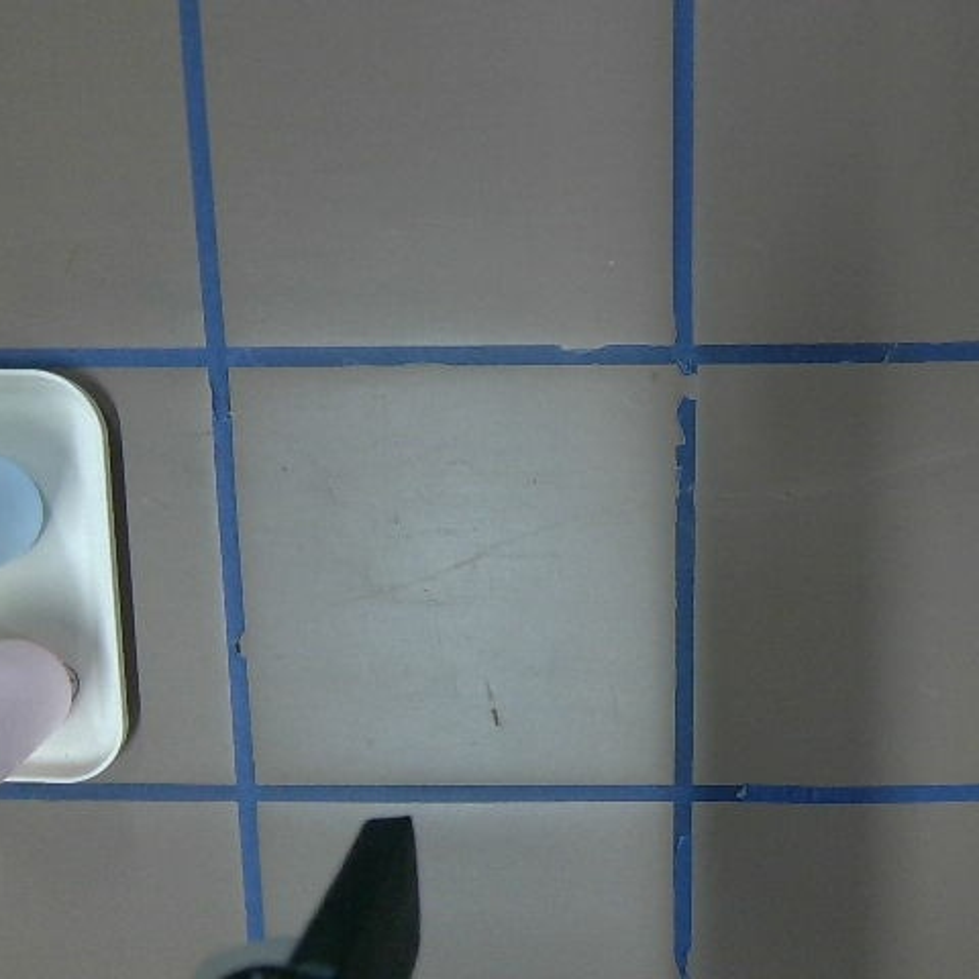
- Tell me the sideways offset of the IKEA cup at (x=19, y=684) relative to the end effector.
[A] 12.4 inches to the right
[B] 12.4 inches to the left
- B
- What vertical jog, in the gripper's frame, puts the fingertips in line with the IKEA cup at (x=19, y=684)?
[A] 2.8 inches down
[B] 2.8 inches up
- A
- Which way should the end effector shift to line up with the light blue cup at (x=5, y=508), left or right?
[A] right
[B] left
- B
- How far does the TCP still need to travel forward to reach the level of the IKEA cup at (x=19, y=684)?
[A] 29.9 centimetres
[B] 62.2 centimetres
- A
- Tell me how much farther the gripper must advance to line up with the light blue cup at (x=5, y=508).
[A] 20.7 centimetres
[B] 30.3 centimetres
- B
